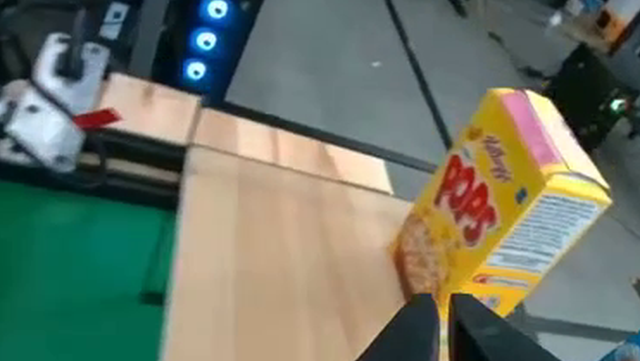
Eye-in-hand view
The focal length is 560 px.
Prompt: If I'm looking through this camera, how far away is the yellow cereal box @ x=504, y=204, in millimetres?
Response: Estimated at 246 mm.

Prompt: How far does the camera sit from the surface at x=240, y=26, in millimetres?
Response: Approximately 1893 mm.

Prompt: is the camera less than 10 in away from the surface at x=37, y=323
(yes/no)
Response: No.

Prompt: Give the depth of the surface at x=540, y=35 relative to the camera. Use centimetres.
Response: Close to 457.7 cm.

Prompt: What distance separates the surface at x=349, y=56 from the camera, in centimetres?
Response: Depth: 293.9 cm.

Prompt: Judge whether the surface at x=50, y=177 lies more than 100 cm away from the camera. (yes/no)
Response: No.

